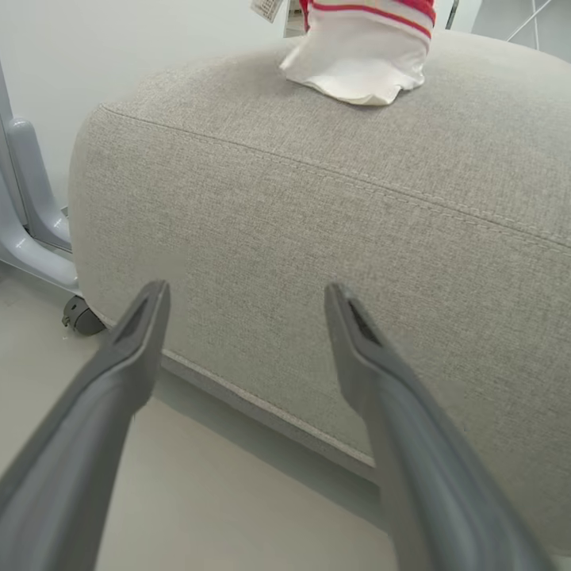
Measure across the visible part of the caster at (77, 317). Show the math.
Physical size ≈ 5.5 cm
Opposite edges: (66, 303), (92, 335)
Size in the image = √((92 - 66)² + (335 - 303)²) = 41 px
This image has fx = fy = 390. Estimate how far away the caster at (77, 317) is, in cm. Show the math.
Distance from the camera = focal length × physical size / size in the image = 390 × 5.5 / 41 = 52.3 cm
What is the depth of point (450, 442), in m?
0.07
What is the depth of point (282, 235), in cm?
26.0
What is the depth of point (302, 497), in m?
0.40
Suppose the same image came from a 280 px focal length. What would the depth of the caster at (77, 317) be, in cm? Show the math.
Distance from the camera = focal length × physical size / size in the image = 280 × 5.5 / 41 = 37.6 cm
